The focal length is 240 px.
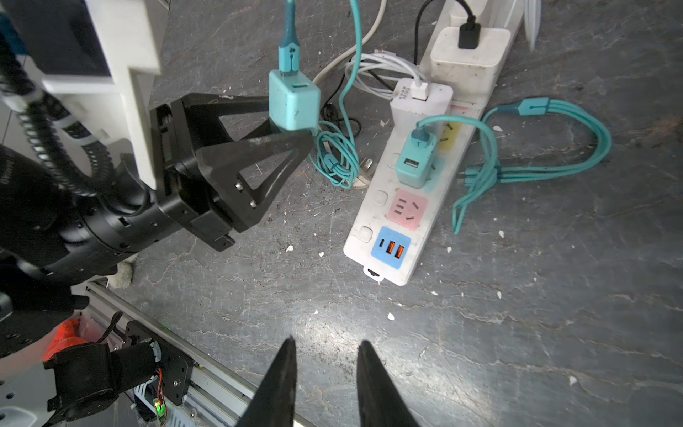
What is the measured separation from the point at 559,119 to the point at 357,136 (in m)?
0.209

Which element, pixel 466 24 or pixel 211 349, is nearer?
pixel 466 24

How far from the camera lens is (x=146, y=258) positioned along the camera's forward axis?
49.5 centimetres

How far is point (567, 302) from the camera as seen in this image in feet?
0.709

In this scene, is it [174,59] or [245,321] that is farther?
[174,59]

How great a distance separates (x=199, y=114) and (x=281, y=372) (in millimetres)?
177

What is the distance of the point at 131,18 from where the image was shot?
0.300 ft

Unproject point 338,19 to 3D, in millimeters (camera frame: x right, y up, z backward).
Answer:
(15, 275, -361)

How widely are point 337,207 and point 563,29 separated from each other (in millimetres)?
293

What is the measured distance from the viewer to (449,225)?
0.264 meters

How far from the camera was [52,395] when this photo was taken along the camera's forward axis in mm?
298

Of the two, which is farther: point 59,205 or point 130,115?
point 59,205

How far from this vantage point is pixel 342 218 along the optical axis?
0.320 metres

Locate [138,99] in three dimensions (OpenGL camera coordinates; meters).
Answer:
(-0.088, 0.049, -0.111)

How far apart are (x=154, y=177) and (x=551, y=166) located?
1.093 feet

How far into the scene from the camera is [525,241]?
0.234 metres

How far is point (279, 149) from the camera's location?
16.6 centimetres

